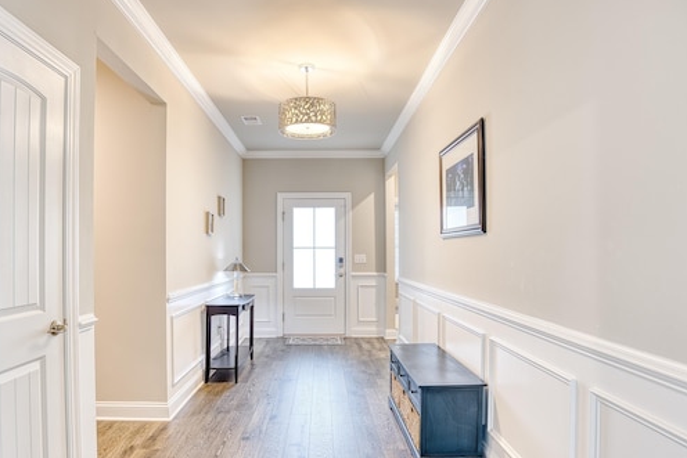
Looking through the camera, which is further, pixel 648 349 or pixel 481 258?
pixel 481 258

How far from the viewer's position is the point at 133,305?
2938mm

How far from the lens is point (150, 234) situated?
2.96 m

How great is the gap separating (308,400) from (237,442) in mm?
853

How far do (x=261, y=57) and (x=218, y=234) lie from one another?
2.09 m

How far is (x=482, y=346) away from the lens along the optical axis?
2.38 m

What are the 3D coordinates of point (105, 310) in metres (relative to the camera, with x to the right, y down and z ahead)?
(-1.69, 0.58, 2.93)

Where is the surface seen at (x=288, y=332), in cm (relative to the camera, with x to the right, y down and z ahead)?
(-78, 147, 594)

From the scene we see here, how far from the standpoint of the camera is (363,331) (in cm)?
598

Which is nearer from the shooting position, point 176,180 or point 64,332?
point 64,332

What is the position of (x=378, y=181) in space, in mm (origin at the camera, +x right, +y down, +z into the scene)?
(487, -652, 6136)

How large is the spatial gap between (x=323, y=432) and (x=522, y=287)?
1651 mm

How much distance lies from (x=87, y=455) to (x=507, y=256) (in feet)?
7.31

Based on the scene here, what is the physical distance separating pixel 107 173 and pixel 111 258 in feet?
1.98

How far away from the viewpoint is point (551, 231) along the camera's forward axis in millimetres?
1740

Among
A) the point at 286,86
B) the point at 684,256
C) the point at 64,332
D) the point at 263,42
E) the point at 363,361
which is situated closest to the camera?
the point at 684,256

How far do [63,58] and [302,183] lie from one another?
432 cm

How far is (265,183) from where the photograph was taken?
6.08 m

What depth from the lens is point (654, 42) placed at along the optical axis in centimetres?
123

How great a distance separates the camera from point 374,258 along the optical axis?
238 inches

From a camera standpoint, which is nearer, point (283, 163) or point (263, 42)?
point (263, 42)

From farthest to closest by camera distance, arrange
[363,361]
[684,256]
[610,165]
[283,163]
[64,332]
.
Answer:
[283,163] > [363,361] > [64,332] > [610,165] > [684,256]

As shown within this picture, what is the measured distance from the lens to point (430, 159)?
143 inches
